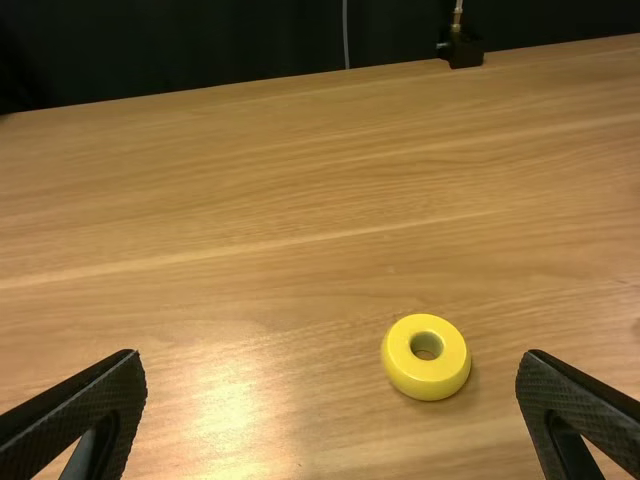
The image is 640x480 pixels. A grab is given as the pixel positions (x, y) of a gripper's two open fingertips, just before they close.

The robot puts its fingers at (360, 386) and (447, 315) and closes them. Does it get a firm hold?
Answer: Yes

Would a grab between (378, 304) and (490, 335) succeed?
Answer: No

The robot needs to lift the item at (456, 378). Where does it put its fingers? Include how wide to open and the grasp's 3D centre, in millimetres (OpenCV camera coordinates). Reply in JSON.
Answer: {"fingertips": [[364, 349], [487, 381]], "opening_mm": 69, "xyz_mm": [56, 71, 220]}

